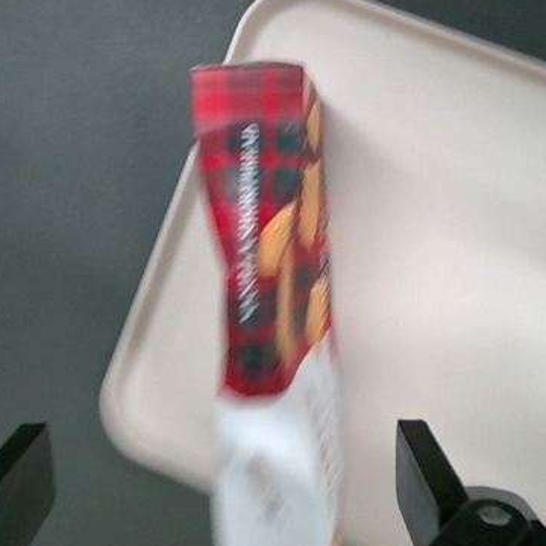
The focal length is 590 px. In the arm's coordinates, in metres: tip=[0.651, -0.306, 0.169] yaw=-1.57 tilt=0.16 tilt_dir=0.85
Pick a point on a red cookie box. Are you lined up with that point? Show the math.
Red cookie box: at (270, 246)
Where the gripper would land: (241, 381)
Gap right in the image ≈ 0.011 m
Gap up in the image ≈ 0.046 m
Image right, in the arm's axes = (cos(yaw), sin(yaw)) = (cos(-1.57), sin(-1.57)) = (0.001, -1.000)
Image up, in the arm's axes = (-sin(yaw), cos(yaw)) = (1.000, 0.001)
Move = gap right · image right + gap up · image up = 0.011 · (0.001, -1.000) + 0.046 · (1.000, 0.001) = (0.046, -0.011) m
Goal = tip + move = (0.651, -0.306) + (0.046, -0.011) = (0.697, -0.317) m
Distance to move = √(0.046² + (-0.011)²) = 0.047 m
Lined up (within 0.02 m)? 0.047 ≥ 0.02, so no
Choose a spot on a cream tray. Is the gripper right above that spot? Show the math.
Cream tray: at (502, 231)
Where the gripper would land: (241, 381)
Gap right in the image ≈ 0.119 m
Gap up in the image ≈ 0.044 m
Image right, in the arm's axes = (cos(yaw), sin(yaw)) = (cos(-1.57), sin(-1.57)) = (0.001, -1.000)
Image up, in the arm's axes = (-sin(yaw), cos(yaw)) = (1.000, 0.001)
Move = gap right · image right + gap up · image up = 0.119 · (0.001, -1.000) + 0.044 · (1.000, 0.001) = (0.044, -0.119) m
Goal = tip + move = (0.651, -0.306) + (0.044, -0.119) = (0.695, -0.425) m
Distance to move = √(0.044² + (-0.119)²) = 0.127 m
Lined up (within 0.02 m)? 0.127 ≥ 0.02, so no
